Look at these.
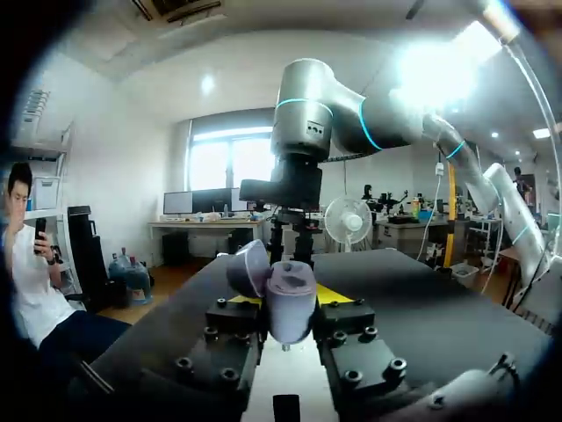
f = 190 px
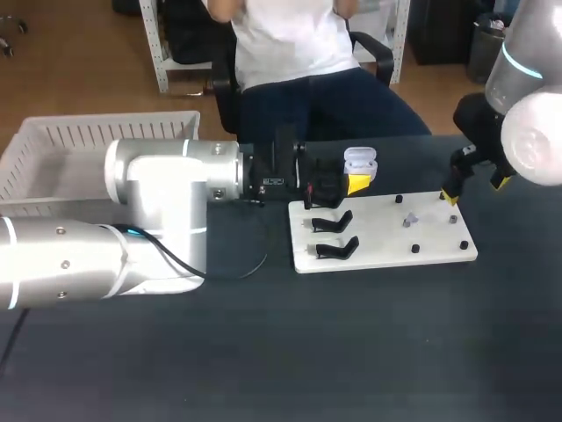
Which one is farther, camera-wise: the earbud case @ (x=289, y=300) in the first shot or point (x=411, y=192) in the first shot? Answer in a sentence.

Out of the earbud case @ (x=289, y=300) in the first shot and point (x=411, y=192) in the first shot, the one further from the camera is point (x=411, y=192) in the first shot.

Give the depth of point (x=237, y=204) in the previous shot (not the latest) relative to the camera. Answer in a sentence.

The range from the camera to point (x=237, y=204) in the previous shot (not the latest) is 2.49 metres.

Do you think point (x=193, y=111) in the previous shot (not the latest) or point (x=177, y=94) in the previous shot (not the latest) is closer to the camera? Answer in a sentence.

Depth-wise, of point (x=193, y=111) in the previous shot (not the latest) and point (x=177, y=94) in the previous shot (not the latest), the nearer is point (x=177, y=94) in the previous shot (not the latest).

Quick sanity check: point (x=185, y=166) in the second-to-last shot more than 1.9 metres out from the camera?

Yep

